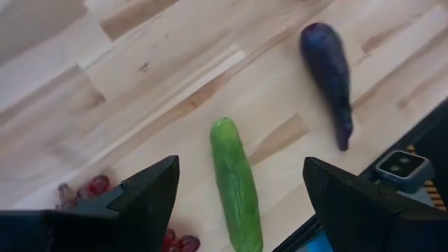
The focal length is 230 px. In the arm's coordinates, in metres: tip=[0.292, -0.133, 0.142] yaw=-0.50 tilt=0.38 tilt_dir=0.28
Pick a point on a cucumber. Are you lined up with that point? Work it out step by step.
Cucumber: at (232, 166)
Where the gripper would land: (197, 133)
Gap right in the picture ≈ 0.032 m
Gap up in the picture ≈ -0.034 m
Picture right, in the arm's axes = (cos(yaw), sin(yaw)) = (cos(-0.50), sin(-0.50)) = (0.878, -0.479)
Picture up, in the arm's axes = (-sin(yaw), cos(yaw)) = (0.479, 0.878)
Move = gap right * picture right + gap up * picture up = 0.032 * (0.878, -0.479) + (-0.034) * (0.479, 0.878) = (0.012, -0.045) m
New position = tip + move = (0.292, -0.133) + (0.012, -0.045) = (0.304, -0.178) m
Distance to move = sqrt(0.012^2 + (-0.045)^2) = 0.047 m
Lined up (within 0.02 m)? 0.047 >= 0.02, so no
